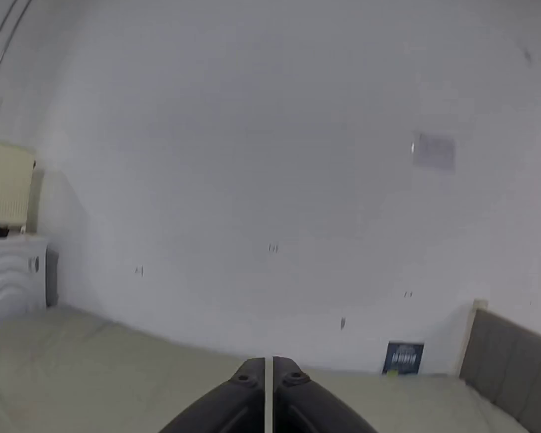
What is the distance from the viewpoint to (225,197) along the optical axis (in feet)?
4.07

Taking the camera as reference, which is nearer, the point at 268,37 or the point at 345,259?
the point at 345,259

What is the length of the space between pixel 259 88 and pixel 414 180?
82.0 cm

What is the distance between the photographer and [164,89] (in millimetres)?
1341

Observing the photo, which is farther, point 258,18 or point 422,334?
point 258,18

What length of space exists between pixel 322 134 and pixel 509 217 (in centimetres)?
97.7

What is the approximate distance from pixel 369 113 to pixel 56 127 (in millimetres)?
1860

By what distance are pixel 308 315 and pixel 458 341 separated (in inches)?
28.49

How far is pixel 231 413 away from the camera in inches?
2.59

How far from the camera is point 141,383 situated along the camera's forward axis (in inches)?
28.33

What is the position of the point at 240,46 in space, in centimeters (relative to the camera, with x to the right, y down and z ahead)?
(-15.2, -88.5, 130.2)

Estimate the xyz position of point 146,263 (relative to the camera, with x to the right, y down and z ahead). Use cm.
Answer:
(-60.0, 22.0, 127.0)

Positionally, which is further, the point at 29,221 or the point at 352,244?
the point at 29,221

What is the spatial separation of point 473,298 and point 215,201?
4.125 feet

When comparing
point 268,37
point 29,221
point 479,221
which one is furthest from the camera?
point 29,221

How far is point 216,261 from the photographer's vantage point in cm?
122.1

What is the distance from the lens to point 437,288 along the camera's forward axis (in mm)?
1065

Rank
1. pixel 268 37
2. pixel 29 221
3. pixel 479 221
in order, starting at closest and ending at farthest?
1. pixel 479 221
2. pixel 268 37
3. pixel 29 221

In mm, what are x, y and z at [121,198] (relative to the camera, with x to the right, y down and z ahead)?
(-767, -103, 1324)

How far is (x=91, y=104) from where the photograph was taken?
1.42m

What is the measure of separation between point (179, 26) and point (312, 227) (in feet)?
4.52

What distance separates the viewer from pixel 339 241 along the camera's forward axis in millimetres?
1151

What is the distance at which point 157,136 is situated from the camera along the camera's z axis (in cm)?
132.1
